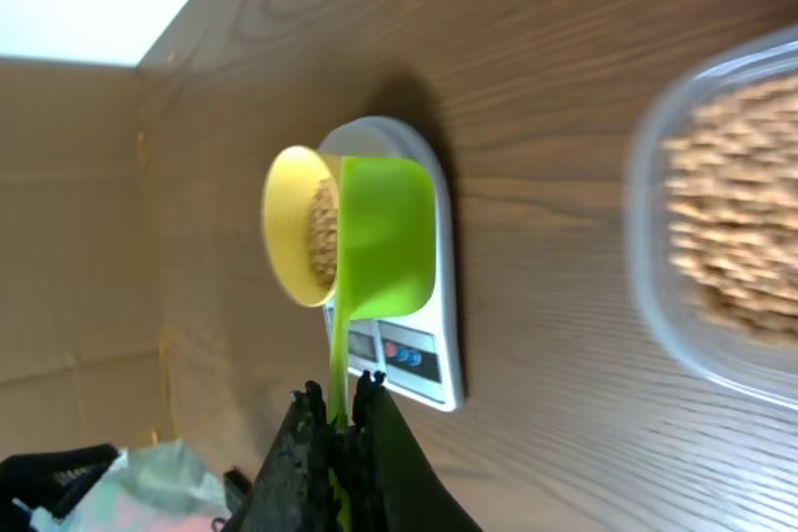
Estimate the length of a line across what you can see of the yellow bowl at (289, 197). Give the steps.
Real size ~ 11.9 cm
Edges: (296, 300), (302, 147)
Apparent size = sqrt((302 - 296)**2 + (300 - 147)**2) = 153 px
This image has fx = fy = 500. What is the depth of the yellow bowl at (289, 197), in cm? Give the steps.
Depth = focal length * real size / apparent size = 500 * 11.9 / 153 = 38.9 cm
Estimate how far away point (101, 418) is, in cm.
105.2
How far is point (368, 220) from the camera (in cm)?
11.6
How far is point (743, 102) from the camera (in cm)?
16.4
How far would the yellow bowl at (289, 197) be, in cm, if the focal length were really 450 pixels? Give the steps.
Depth = focal length * real size / apparent size = 450 * 11.9 / 153 = 35.0 cm
